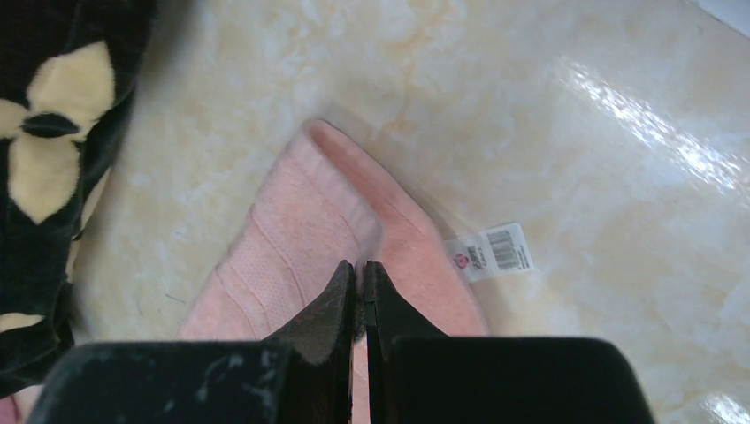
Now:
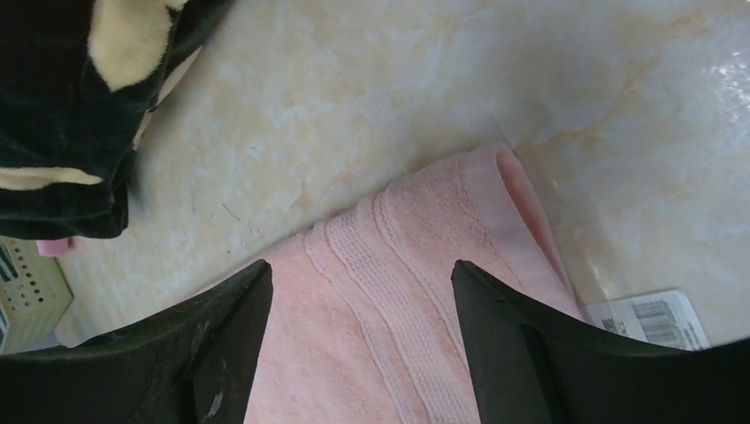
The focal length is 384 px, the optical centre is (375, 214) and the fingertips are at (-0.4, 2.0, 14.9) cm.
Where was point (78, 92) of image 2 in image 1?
[5, 234]
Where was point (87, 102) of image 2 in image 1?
[15, 242]
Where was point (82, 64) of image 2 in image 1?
[5, 208]
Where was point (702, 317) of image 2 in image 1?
[528, 242]
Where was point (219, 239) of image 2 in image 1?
[173, 329]
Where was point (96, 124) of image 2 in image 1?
[28, 259]
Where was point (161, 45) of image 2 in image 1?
[74, 172]
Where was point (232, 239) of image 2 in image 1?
[187, 320]
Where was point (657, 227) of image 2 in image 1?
[467, 166]
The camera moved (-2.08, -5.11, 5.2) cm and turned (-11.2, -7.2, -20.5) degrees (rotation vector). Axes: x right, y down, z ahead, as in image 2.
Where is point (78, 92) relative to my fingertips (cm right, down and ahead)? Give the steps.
In image 1: (5, 234)
Lens distortion: small
With the camera's turn undone = (5, 234) rotated by (11.2, 7.2, 20.5) degrees = (103, 47)
Disparity in y = 47 − 92 = -45 px
Pixels from centre = 47 − 214 = -167 px
Depth = (focal length × move down − pixels from centre × move ahead) ÷ disparity = (384 × (-5.11) − (-167) × 5.2) ÷ (-45) = (-1962.24 − (-868.4)) ÷ (-45) = -1093.84 ÷ (-45) = 24.3 cm
Right of the camera ≈ -19.1 cm
Down from the camera ≈ -7.8 cm
Offset = (right, down, depth) − fingertips = (-19.1, -7.8, 24.3) − (-0.4, 2.0, 14.9) = (-18.7, -9.8, 9.4) cm
Between the fingers? no
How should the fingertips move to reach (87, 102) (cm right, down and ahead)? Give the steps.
In image 1: (15, 242)
Lens distortion: small
With the camera's turn undone = (15, 242) rotated by (11.2, 7.2, 20.5) degrees = (110, 57)
Disparity in y = 57 − 102 = -45 px
Pixels from centre = 57 − 214 = -157 px
Depth = (focal length × move down − pixels from centre × move ahead) ÷ disparity = (384 × (-5.11) − (-157) × 5.2) ÷ (-45) = (-1962.24 − (-816.4)) ÷ (-45) = -1145.84 ÷ (-45) = 25.5 cm
Right of the camera ≈ -19.5 cm
Down from the camera ≈ -7.6 cm
Offset = (right, down, depth) − fingertips = (-19.5, -7.6, 25.5) − (-0.4, 2.0, 14.9) = (-19.1, -9.6, 10.6) cm
Between the fingers? no
